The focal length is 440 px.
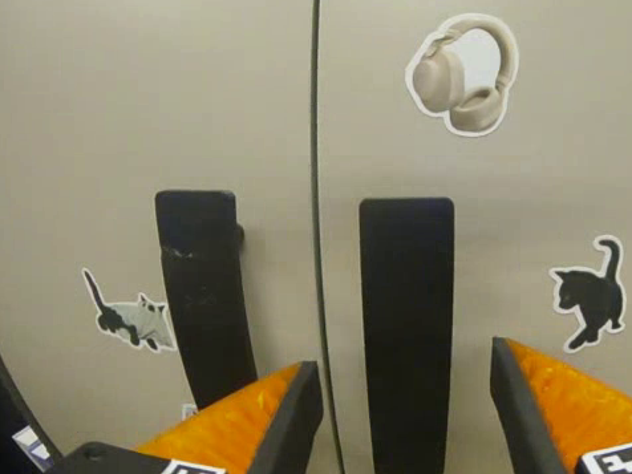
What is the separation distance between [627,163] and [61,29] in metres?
0.309

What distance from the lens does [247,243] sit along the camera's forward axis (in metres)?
0.189

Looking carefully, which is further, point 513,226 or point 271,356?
point 271,356

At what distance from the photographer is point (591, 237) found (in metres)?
0.157

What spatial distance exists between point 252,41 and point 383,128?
0.239ft

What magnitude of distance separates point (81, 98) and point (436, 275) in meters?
0.201

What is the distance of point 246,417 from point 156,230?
0.378ft

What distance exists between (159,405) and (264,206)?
161 millimetres

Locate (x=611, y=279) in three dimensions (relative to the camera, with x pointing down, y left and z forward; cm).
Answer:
(2.7, -13.2, 15.9)

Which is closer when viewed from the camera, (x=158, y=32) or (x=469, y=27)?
(x=469, y=27)

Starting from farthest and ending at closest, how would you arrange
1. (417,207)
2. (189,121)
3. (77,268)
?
(77,268), (189,121), (417,207)

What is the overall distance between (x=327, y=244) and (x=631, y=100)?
15.3cm

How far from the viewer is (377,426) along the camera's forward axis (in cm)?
15.8

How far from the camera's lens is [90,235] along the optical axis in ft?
0.689

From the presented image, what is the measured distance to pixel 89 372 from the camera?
0.241 m

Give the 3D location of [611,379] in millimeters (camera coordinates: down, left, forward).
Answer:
(92, -146, 171)

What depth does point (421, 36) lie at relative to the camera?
15.1 cm

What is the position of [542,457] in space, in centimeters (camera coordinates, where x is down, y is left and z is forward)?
(6.3, -4.9, 7.8)

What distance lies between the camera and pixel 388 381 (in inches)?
5.95

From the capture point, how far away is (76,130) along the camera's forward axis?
19.8 cm

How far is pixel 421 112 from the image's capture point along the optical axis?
16.0 centimetres

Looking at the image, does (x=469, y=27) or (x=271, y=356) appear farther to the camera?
(x=271, y=356)

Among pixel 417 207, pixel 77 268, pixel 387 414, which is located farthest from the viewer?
pixel 77 268
